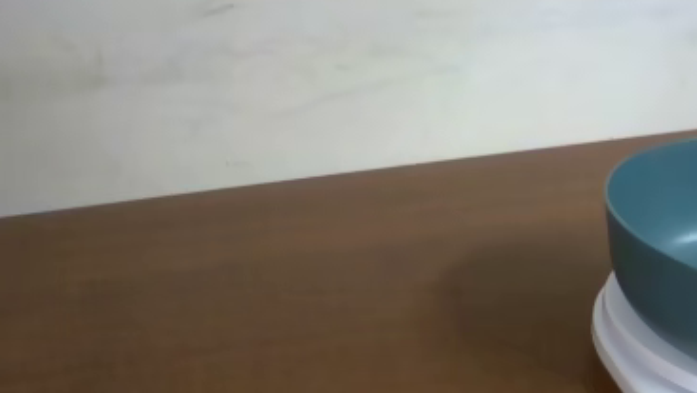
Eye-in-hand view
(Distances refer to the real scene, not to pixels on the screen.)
(1) Any idea how far the point at <547, 287> is from the point at <109, 278>?
Solution: Approx. 33.7 cm
(2) What's the distance from my viewpoint to the point at <109, 278>?
Solution: Approx. 49.1 cm
(3) Guess how far the point at <631, 268> is from the lens.
Solution: Approx. 28.5 cm
(4) How far is the point at <158, 111> from where the picture was taken?
Solution: Approx. 59.4 cm
(5) which one closer to camera, the point at <530, 243> or the point at <150, 40>?
Solution: The point at <530, 243>
(6) Does the camera see the point at <547, 287> from a shorter distance than the point at <71, 116>?
Solution: Yes
(7) The point at <71, 116> to the point at <158, 111>, how far?
Solution: Approx. 8.1 cm
